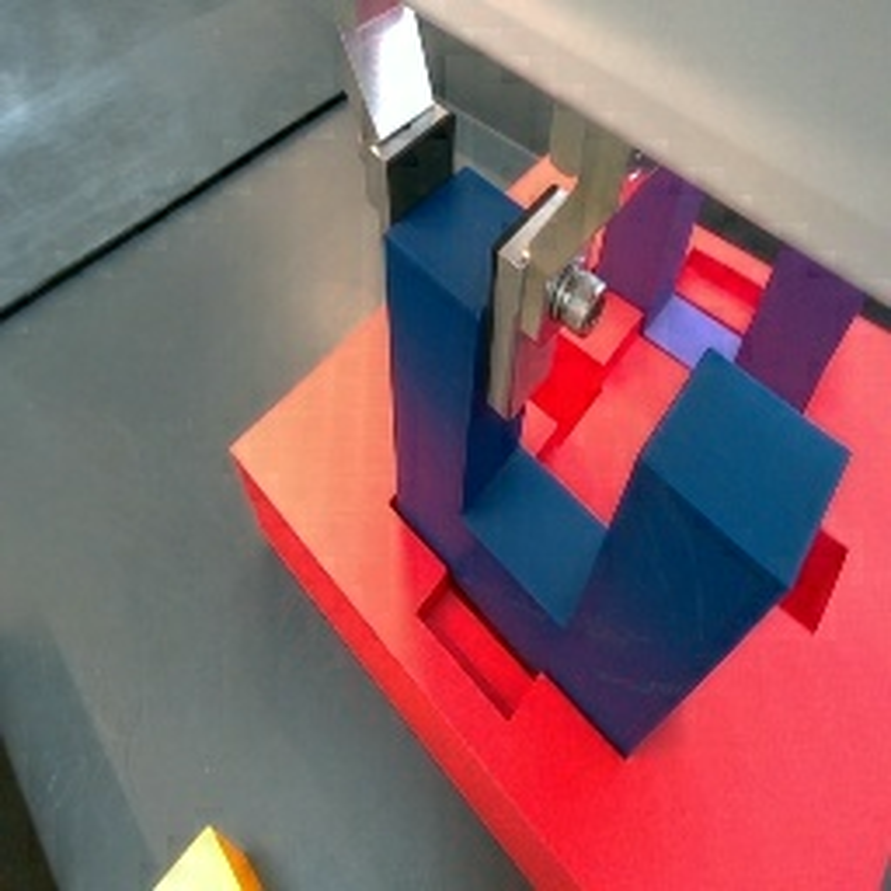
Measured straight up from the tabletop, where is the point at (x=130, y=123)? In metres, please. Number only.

0.038

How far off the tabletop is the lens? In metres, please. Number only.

0.227

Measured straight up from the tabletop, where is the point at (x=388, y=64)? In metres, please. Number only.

0.168

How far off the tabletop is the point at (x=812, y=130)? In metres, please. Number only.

0.196

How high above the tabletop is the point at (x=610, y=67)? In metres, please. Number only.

0.194

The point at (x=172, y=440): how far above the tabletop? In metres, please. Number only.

0.000

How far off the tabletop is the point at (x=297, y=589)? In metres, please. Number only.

0.000

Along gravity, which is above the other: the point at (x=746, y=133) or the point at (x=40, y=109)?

point at (x=746, y=133)

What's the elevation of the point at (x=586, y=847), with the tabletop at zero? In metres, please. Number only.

0.054

